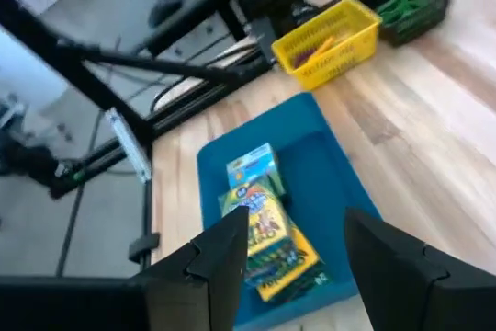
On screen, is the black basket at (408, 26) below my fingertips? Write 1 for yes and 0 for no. 0.
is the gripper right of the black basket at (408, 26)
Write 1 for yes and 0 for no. 0
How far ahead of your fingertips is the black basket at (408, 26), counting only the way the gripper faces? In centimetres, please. Roughly 38.6 centimetres.
